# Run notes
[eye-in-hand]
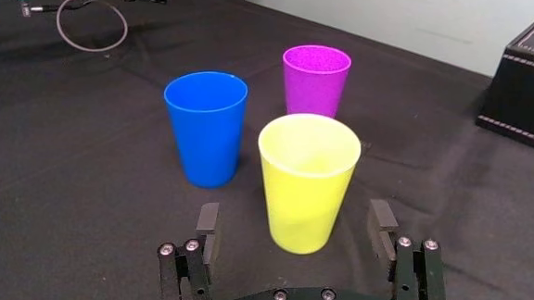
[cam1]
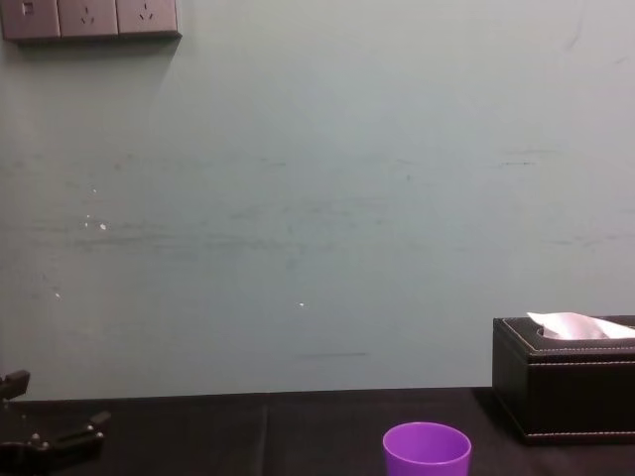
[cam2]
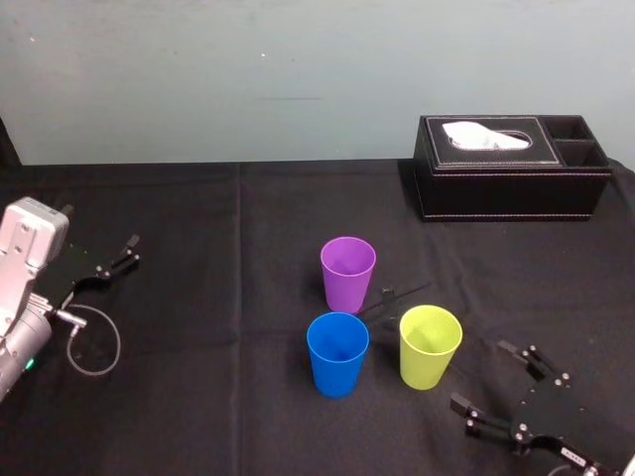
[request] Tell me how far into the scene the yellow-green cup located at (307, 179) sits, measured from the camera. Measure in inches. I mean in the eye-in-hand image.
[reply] 8.1
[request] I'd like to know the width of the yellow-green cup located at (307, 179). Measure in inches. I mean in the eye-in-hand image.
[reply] 2.2
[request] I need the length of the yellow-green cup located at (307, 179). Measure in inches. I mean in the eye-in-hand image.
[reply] 3.7
